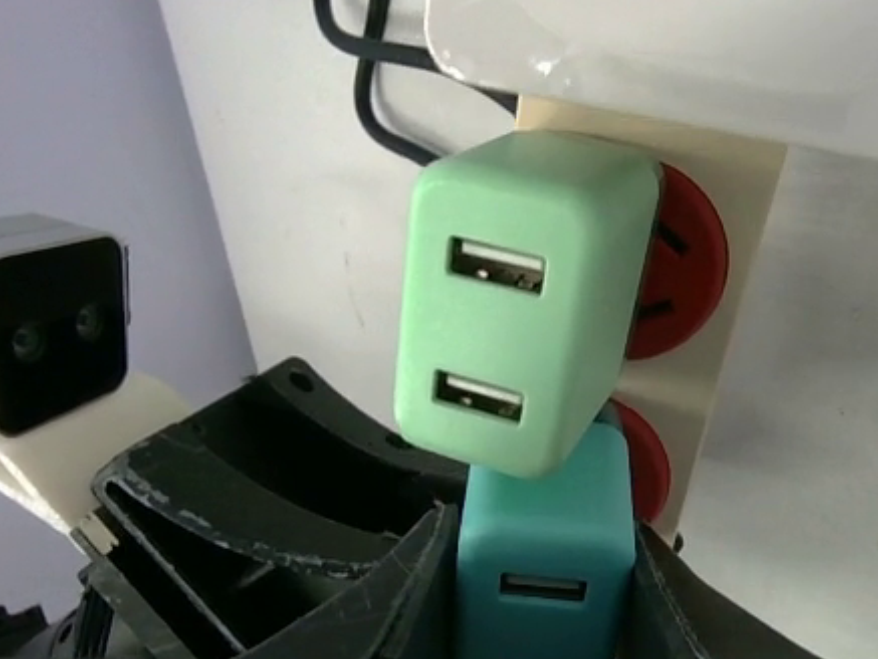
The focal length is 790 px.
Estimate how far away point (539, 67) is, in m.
0.10
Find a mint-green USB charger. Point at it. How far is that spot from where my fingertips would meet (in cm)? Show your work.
Where the fingertips would meet: pixel (539, 531), depth ≈ 14.9 cm
Mint-green USB charger: pixel (533, 224), depth ≈ 9.8 cm
Forward = object depth - fingertip depth = 9.8 - 14.9 = -5.1 cm
Right of the fingertips ≈ 0.0 cm
Down from the fingertips ≈ -4.4 cm
Total distance = sqrt(forward^2 + right^2 + down^2) = sqrt((-5.1)^2 + 0.0^2 + (-4.4)^2) = 6.7 cm
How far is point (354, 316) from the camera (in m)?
0.45
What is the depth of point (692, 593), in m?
0.10
